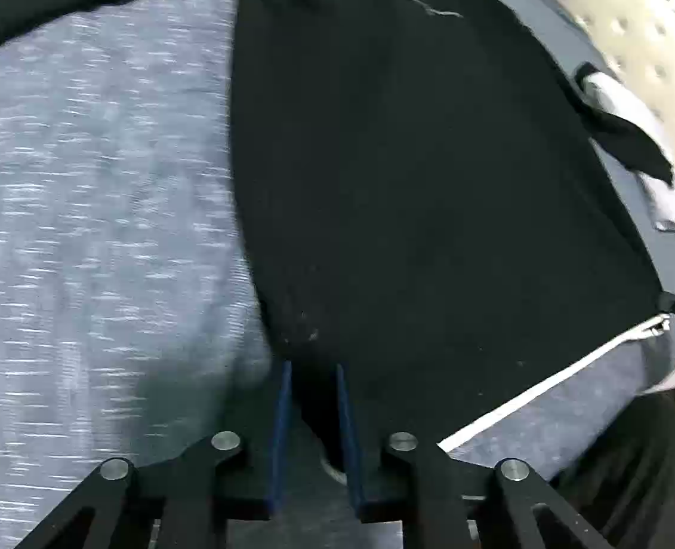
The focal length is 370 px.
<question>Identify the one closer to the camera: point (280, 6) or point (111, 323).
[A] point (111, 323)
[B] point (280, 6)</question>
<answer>A</answer>
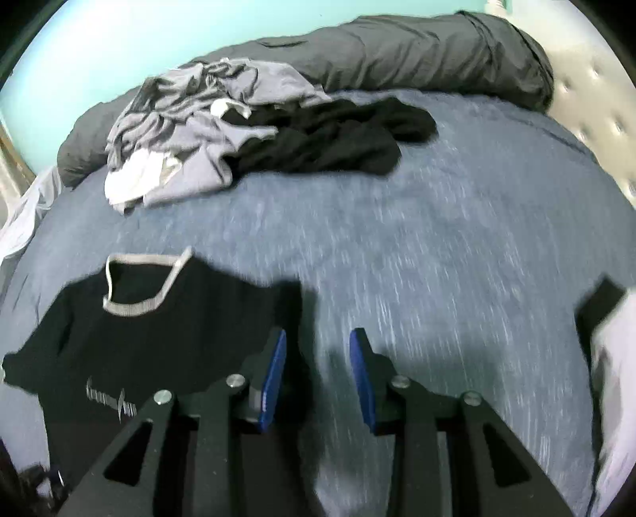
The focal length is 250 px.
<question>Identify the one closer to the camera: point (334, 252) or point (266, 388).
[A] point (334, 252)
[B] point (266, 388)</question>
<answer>B</answer>
